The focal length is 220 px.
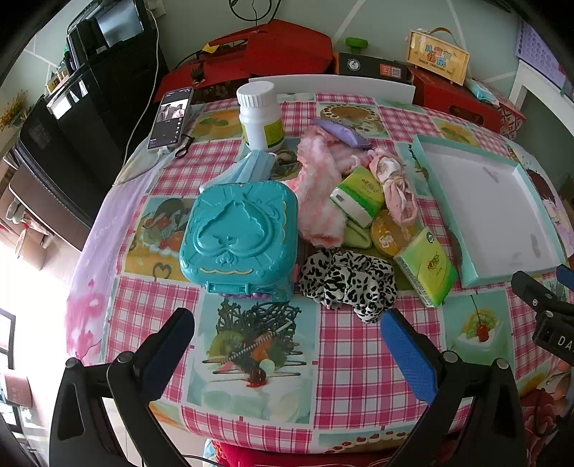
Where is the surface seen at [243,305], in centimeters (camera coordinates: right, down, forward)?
(-4.1, 5.6, 20.4)

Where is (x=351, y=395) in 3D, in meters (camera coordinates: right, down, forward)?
(0.055, 0.125, 0.149)

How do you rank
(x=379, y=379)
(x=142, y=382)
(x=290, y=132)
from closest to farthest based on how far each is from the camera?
(x=142, y=382), (x=379, y=379), (x=290, y=132)

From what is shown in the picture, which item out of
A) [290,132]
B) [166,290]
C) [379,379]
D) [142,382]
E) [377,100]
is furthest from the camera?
[377,100]

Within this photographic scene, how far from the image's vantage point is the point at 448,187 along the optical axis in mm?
241

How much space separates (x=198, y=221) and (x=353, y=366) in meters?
0.17

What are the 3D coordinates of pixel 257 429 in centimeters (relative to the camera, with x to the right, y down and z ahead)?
(-2.5, 15.6, 14.0)

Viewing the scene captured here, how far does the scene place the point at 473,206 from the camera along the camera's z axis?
0.22m

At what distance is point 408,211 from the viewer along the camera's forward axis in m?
0.17

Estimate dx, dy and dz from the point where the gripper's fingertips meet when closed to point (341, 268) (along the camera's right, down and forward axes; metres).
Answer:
(0.043, -0.019, 0.035)

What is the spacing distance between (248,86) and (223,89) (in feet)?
1.42

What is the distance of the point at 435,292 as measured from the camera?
0.16 metres

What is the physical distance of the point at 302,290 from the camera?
0.19 meters

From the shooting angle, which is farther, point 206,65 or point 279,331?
point 206,65

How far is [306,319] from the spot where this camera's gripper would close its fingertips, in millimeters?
70

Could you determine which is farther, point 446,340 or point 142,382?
point 446,340

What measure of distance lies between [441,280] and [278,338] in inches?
6.31

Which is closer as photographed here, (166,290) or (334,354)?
(334,354)

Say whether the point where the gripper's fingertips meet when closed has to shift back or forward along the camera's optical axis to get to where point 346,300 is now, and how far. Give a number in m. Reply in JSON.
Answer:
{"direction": "forward", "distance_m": 0.034}

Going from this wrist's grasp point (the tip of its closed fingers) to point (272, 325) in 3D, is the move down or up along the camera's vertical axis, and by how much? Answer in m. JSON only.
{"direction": "down", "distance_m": 0.037}

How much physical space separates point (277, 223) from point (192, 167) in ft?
0.77

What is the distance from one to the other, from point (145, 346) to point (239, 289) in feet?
0.23

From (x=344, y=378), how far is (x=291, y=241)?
0.12 meters

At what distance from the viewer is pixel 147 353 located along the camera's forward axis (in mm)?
64

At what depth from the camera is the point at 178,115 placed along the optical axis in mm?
344

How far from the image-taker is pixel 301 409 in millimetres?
147

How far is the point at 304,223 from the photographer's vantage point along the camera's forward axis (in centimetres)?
19.9
